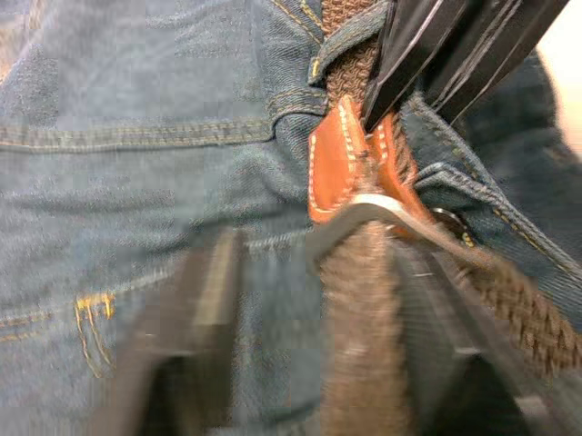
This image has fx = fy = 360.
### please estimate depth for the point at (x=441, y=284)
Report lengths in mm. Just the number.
73

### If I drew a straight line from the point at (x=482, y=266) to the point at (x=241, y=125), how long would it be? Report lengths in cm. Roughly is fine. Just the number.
11

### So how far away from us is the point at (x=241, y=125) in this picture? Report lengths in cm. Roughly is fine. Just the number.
16

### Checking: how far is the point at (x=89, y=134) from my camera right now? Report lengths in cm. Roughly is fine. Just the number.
17

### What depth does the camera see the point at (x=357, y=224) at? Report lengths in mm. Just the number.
90

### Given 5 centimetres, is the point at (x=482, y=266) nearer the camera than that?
No

